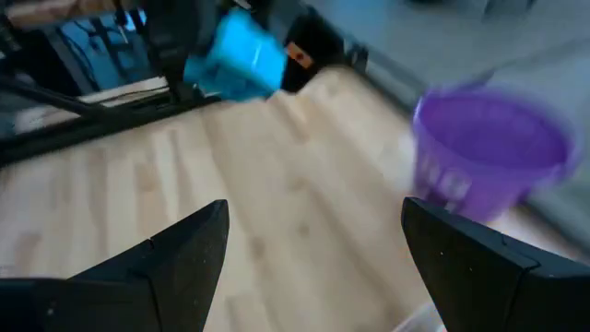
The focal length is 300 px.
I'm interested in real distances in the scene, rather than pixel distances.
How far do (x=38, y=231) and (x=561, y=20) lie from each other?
13.401ft

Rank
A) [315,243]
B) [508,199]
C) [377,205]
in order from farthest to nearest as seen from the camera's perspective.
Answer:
[377,205]
[315,243]
[508,199]

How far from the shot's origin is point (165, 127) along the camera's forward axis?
0.596 metres

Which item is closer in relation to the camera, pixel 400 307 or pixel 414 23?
pixel 400 307

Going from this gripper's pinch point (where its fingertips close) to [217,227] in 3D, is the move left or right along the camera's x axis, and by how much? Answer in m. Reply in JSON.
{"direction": "left", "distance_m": 0.034}

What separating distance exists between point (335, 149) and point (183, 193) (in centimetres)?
25.8

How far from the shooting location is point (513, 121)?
384 millimetres

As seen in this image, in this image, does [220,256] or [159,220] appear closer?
[220,256]

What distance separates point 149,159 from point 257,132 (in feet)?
0.651

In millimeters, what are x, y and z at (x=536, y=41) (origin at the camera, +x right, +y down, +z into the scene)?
(2148, -1103, 2616)

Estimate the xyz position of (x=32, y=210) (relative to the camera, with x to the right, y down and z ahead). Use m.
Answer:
(-0.413, 0.071, 0.469)

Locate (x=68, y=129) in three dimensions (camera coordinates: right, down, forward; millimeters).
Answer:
(-442, -71, 582)

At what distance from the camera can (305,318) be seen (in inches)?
13.08

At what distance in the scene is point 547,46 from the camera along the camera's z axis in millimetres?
2539

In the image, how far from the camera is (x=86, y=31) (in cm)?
227.4

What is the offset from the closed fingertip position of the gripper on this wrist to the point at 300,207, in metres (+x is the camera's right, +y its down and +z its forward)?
(0.000, 0.042, 0.326)

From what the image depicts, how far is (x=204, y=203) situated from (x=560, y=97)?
102.68 inches

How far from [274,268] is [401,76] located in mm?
2371

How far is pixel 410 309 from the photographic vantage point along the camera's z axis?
1.083 ft

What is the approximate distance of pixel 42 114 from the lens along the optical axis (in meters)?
0.641

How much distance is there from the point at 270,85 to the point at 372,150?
0.402 m

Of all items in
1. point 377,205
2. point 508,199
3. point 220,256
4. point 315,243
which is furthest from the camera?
point 377,205

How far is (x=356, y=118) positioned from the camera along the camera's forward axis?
0.570 m

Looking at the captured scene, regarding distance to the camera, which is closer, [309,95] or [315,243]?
[315,243]

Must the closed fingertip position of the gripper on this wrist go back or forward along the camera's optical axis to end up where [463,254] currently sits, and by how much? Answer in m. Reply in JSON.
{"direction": "back", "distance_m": 0.035}

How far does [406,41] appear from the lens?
2.811m

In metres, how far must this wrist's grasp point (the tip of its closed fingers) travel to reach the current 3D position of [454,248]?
0.045
